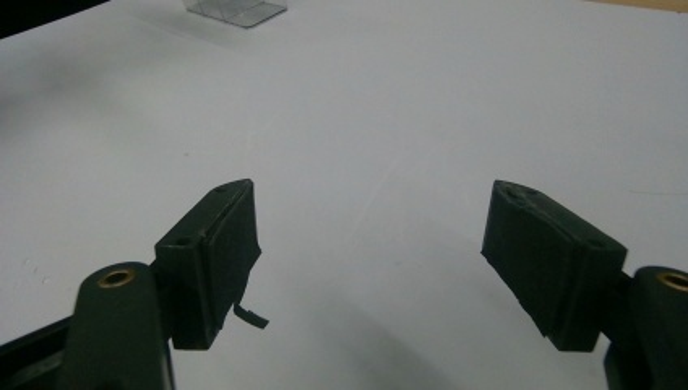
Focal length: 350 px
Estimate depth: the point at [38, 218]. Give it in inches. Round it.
The camera is 8 in from the point at [38, 218].
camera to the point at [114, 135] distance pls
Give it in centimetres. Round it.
Approximately 26 cm.
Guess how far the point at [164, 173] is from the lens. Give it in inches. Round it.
9 in from the camera.
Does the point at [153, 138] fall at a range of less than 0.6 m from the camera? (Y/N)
Y
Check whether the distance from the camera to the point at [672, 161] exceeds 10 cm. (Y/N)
Y
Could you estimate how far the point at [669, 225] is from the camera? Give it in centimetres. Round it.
That's 16 cm.
